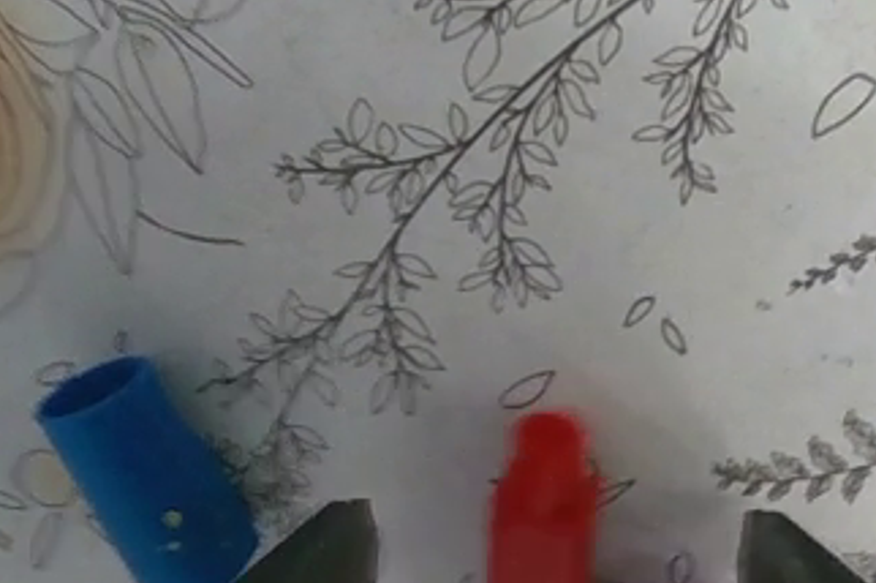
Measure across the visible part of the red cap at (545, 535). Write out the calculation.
Real size ≈ 1.3 cm
Endpoints: (490, 531), (593, 539)
Size in the image = sqrt((593 - 490)^2 + (539 - 531)^2) = 103 px
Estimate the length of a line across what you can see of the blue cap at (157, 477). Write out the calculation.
Real size ≈ 1.6 cm
Endpoints: (97, 516), (208, 446)
Size in the image = sqrt((208 - 97)^2 + (516 - 446)^2) = 131 px
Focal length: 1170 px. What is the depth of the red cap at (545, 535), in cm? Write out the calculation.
Depth = focal length * real size / size in the image = 1170 * 1.3 / 103 = 14.8 cm
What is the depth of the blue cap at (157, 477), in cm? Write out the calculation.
Depth = focal length * real size / size in the image = 1170 * 1.6 / 131 = 14.3 cm
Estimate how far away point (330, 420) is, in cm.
15.3
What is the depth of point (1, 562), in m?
0.168
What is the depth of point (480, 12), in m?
0.126
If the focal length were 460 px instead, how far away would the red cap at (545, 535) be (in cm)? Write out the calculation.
Depth = focal length * real size / size in the image = 460 * 1.3 / 103 = 5.8 cm
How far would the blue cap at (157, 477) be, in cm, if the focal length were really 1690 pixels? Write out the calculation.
Depth = focal length * real size / size in the image = 1690 * 1.6 / 131 = 20.6 cm
